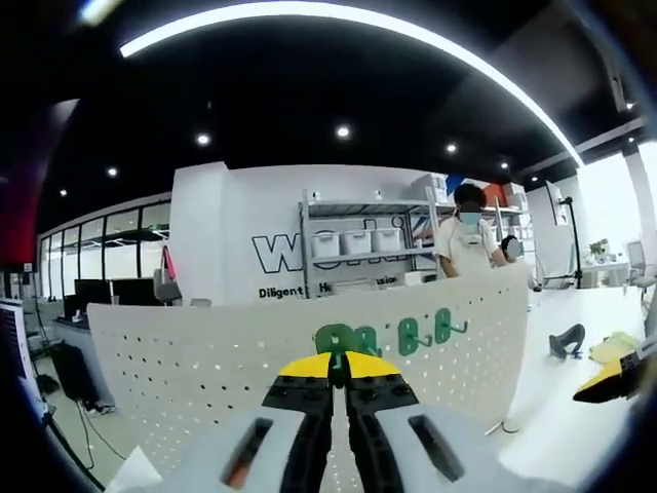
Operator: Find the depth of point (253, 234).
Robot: around 2.51 metres
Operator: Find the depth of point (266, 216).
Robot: around 2.57 metres
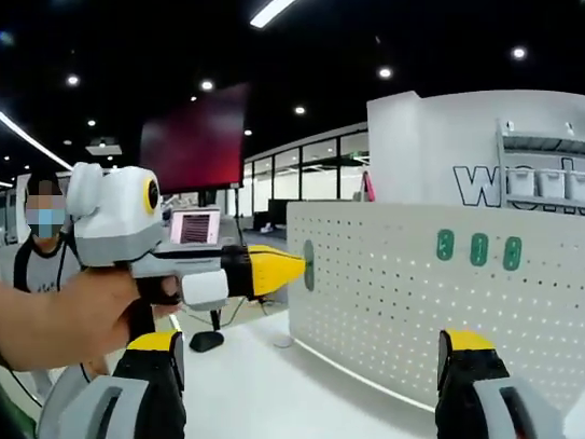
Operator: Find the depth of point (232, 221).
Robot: around 5.07 metres
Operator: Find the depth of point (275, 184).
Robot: around 5.45 metres
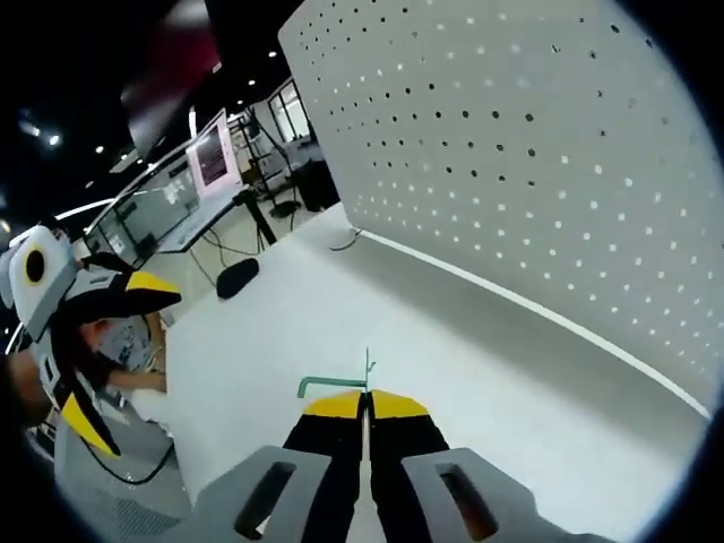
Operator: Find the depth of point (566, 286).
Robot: around 0.15 metres
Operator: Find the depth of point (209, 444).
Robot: around 0.18 metres
